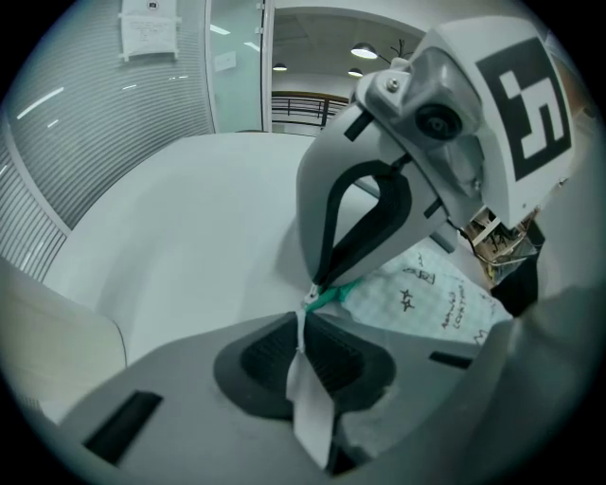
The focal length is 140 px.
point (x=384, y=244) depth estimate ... 0.103 meters
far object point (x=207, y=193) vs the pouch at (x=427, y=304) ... point (x=207, y=193)
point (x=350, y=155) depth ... 0.079 meters
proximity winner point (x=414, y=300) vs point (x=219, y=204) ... point (x=414, y=300)
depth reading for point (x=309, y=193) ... 0.095 meters
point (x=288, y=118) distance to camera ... 2.292 meters
